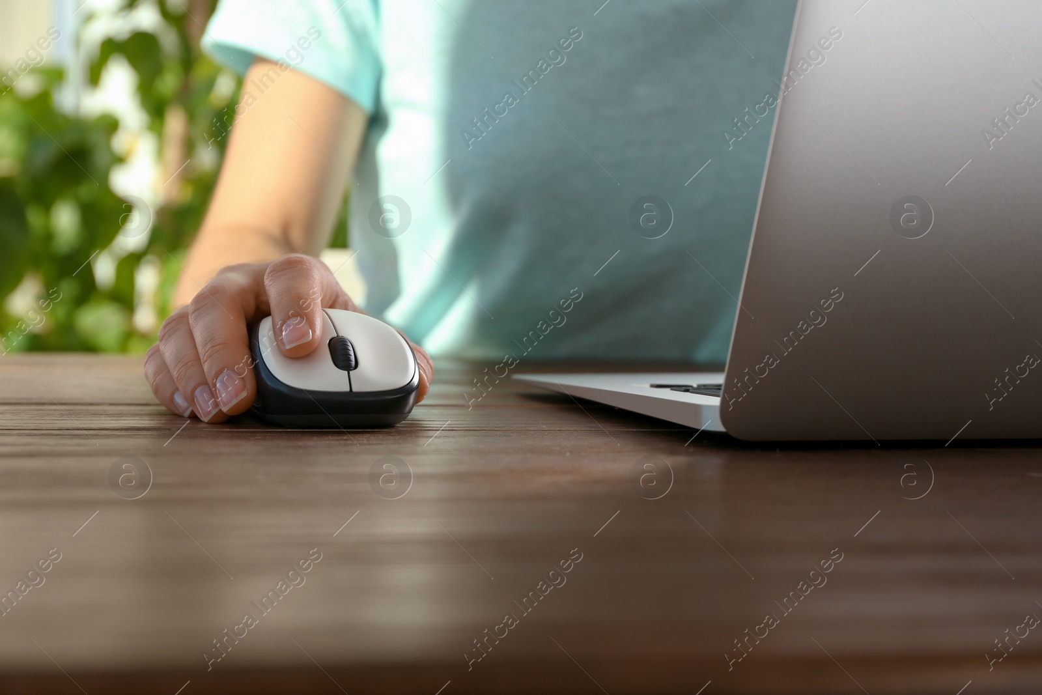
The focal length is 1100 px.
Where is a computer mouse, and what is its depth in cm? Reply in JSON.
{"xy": [336, 375], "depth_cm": 41.8}
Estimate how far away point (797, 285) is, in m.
0.363
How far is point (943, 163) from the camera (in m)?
0.356
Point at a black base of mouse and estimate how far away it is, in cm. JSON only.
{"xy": [327, 402], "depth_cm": 41.4}
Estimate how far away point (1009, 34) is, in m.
0.353
